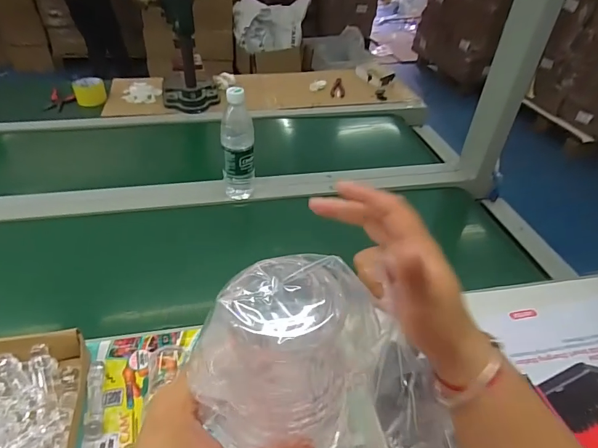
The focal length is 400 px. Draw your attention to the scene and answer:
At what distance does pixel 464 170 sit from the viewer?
961 millimetres

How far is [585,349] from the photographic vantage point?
24.03 inches

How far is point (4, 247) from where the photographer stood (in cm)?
83.2

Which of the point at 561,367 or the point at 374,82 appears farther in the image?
the point at 374,82

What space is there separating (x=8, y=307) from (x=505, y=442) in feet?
3.17

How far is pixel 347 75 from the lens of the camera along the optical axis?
1.36m

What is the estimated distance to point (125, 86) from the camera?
4.094 ft

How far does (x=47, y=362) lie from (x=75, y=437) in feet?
0.35

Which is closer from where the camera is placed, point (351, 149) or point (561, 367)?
point (561, 367)

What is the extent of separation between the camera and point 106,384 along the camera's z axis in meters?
0.51

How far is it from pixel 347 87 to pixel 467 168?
1.760ft

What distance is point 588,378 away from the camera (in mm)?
566

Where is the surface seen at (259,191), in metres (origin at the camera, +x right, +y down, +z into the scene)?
(-0.089, -0.074, 0.887)

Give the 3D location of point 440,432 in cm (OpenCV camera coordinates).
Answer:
(11.3, 16.7, 32.4)

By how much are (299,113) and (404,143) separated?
325 millimetres

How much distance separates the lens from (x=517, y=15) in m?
0.78

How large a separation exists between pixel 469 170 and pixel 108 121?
3.040ft

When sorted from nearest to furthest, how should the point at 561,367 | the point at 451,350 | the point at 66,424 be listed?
1. the point at 451,350
2. the point at 66,424
3. the point at 561,367

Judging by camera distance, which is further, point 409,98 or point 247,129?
point 409,98

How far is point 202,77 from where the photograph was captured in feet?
3.97

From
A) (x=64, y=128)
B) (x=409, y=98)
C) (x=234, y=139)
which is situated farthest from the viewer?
(x=409, y=98)

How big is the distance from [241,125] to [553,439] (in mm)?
649

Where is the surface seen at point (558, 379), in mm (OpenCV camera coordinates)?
(358, 214, 564)
